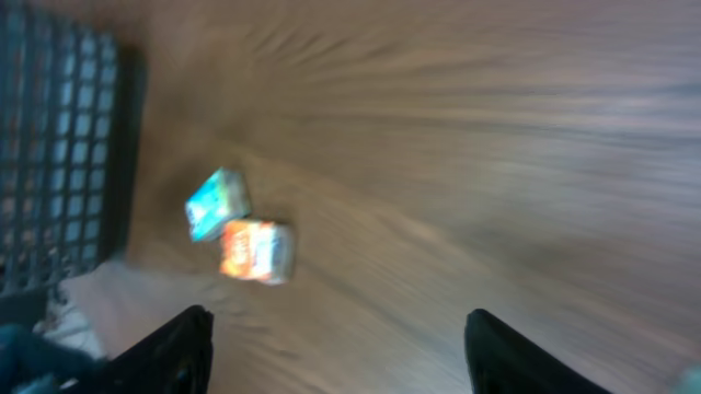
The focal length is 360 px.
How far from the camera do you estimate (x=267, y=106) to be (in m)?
0.351

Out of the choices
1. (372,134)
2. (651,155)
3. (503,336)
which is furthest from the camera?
(372,134)

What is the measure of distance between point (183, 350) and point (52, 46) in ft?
1.617

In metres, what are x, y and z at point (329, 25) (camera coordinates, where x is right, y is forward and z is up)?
(-0.016, 0.304, 0.146)

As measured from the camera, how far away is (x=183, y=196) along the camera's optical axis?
448 mm

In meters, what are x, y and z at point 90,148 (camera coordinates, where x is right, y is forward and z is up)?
(-0.343, 0.470, 0.063)

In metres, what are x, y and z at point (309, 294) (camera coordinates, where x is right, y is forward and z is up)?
(-0.034, 0.319, -0.089)

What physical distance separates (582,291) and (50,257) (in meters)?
0.599

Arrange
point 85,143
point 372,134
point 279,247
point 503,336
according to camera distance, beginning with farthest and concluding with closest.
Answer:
point 85,143, point 279,247, point 372,134, point 503,336

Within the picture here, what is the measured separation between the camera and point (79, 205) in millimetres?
481

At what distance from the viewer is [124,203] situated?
0.534 meters

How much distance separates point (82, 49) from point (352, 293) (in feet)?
1.449

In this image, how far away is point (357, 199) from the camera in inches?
11.29

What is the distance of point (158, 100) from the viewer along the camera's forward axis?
48.7 centimetres

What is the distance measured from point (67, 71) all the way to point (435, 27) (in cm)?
43.7

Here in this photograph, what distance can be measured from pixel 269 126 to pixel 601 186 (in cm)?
27.4

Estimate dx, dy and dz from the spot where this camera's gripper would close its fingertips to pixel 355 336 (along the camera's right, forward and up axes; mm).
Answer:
(7, 194, -80)

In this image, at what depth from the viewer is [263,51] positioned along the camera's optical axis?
1.166 ft

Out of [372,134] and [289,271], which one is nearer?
[372,134]

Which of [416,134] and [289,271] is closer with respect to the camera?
[416,134]

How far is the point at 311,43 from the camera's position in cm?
31.7

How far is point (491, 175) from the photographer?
22.5 cm

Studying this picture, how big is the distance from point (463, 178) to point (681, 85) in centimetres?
11.5

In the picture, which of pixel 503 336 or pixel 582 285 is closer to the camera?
pixel 503 336

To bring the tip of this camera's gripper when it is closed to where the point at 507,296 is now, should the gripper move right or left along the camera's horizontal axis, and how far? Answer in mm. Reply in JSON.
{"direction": "right", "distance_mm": 100}

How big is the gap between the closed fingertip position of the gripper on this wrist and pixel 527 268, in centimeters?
16.1

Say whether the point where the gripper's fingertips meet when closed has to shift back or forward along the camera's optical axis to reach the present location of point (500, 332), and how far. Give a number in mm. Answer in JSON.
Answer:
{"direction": "back", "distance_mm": 18}
